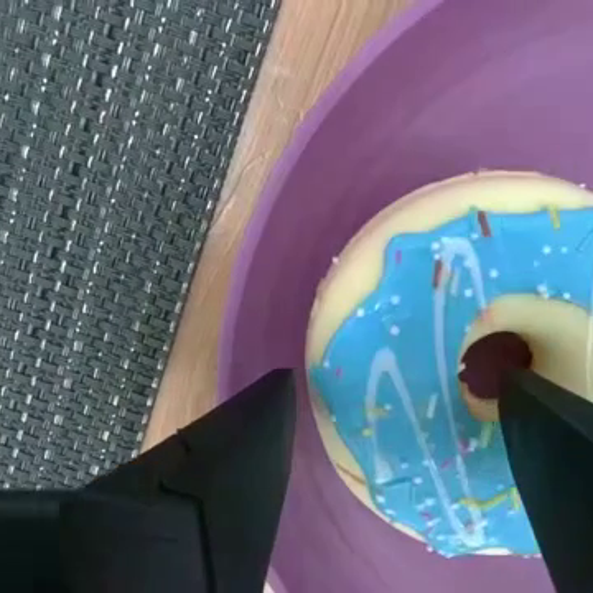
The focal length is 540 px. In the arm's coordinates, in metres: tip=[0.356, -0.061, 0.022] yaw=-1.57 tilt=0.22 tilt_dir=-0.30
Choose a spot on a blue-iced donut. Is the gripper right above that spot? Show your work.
Blue-iced donut: pixel (506, 361)
Spot straight below the gripper: (402, 396)
Offset right in the picture ≈ 0.021 m
Offset up in the picture ≈ 0.007 m
Picture right, in the arm's axes = (cos(yaw), sin(yaw)) = (cos(-1.57), sin(-1.57)) = (0.001, -1.000)
Picture up, in the arm's axes = (-sin(yaw), cos(yaw)) = (1.000, 0.001)
Move = offset right * picture right + offset up * picture up = 0.021 * (0.001, -1.000) + 0.007 * (1.000, 0.001) = (0.007, -0.021) m
New position = tip + move = (0.356, -0.061) + (0.007, -0.021) = (0.363, -0.082) m
Length of the move = sqrt(0.007^2 + (-0.021)^2) = 0.022 m
Lined up (within 0.02 m)? 0.022 >= 0.02, so no
